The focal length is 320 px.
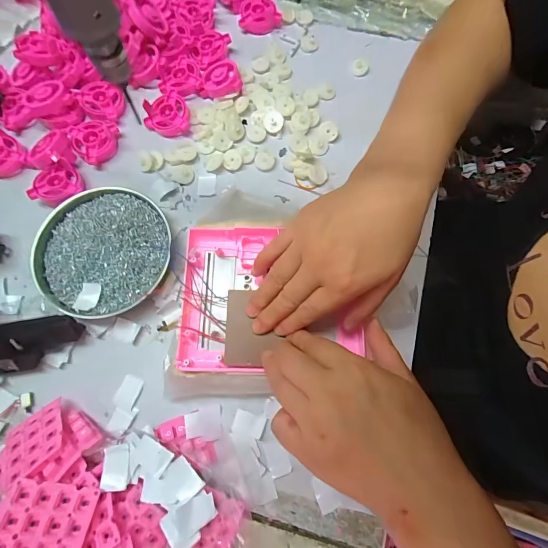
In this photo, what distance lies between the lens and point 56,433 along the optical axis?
265 millimetres

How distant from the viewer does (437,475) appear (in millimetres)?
186

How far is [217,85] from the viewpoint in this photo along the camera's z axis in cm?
38.7

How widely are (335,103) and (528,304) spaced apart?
0.304 m

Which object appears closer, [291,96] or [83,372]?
[83,372]

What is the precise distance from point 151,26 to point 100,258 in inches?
11.15

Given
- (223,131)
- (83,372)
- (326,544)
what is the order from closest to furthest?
(326,544)
(83,372)
(223,131)

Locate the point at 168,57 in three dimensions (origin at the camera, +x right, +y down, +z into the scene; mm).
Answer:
(-131, -270, 401)

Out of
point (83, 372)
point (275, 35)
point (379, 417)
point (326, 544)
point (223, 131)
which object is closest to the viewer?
point (379, 417)

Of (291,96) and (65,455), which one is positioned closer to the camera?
(65,455)

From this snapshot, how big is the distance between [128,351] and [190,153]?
23.0 centimetres

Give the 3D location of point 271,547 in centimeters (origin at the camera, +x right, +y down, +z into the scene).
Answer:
(-0.2, 22.6, 26.6)

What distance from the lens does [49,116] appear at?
0.370 m

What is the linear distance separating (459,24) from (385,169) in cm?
15.8

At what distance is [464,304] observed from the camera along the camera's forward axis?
397 mm

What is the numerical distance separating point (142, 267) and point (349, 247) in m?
0.221

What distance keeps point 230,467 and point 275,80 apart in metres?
0.432

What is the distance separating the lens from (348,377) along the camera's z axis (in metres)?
0.209

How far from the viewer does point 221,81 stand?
38.8cm

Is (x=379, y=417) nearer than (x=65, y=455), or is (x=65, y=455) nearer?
(x=379, y=417)

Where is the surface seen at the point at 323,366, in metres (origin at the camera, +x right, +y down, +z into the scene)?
(0.034, 0.063, 0.221)

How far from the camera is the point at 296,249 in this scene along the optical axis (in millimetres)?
247

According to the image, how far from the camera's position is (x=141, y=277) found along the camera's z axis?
0.333 meters
